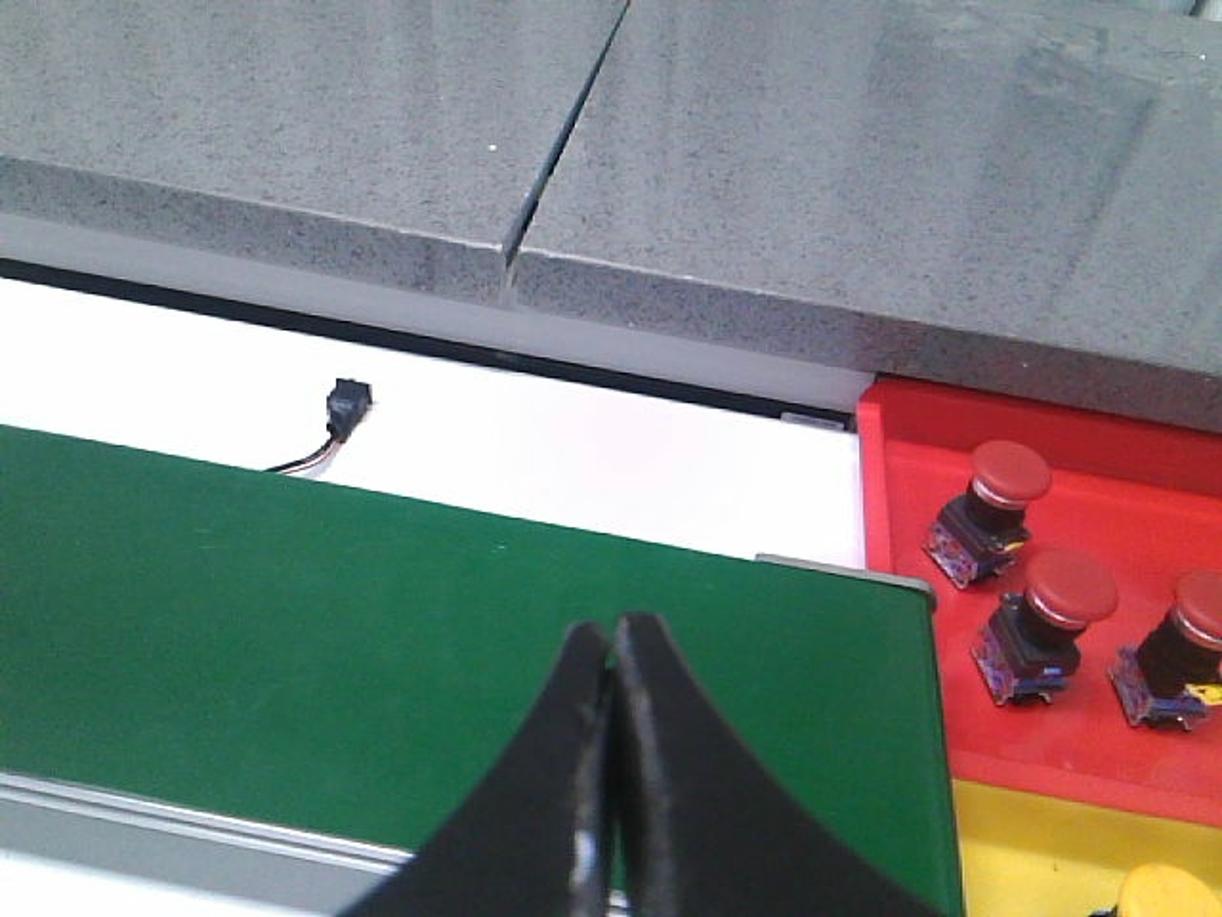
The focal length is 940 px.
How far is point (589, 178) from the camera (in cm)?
58.7
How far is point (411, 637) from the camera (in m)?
0.366
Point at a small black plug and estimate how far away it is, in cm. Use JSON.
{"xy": [350, 400], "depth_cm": 54.5}
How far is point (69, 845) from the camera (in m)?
0.346
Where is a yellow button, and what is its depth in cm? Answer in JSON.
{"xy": [1156, 889], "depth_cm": 31.6}
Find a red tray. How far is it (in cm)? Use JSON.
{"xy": [1135, 497], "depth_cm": 55.8}
